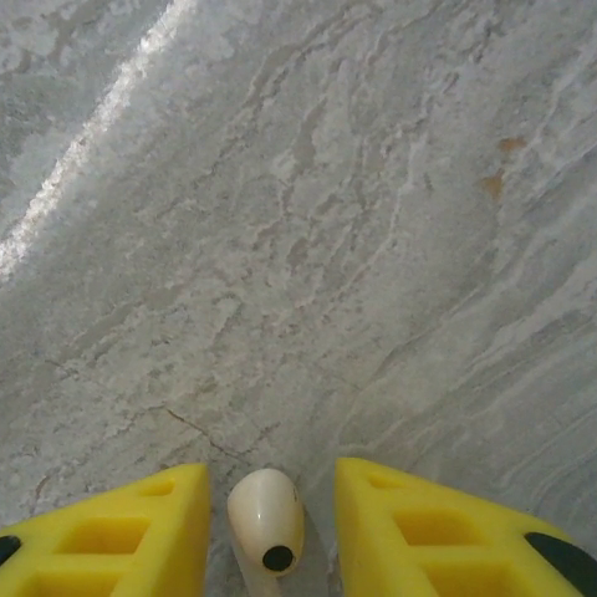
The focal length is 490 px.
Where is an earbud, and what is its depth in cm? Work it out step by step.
Pixel: (263, 504)
Opposite edges: (231, 534), (302, 531)
Apparent span = √((302 − 231)² + (534 − 531)²) = 71 px
Real span ≈ 1.3 cm
Distance from the camera = focal length × real span ÷ apparent span = 490 × 1.3 ÷ 71 = 9.0 cm
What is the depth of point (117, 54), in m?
0.088
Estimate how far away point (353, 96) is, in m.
0.087
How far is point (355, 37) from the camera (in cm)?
8.6
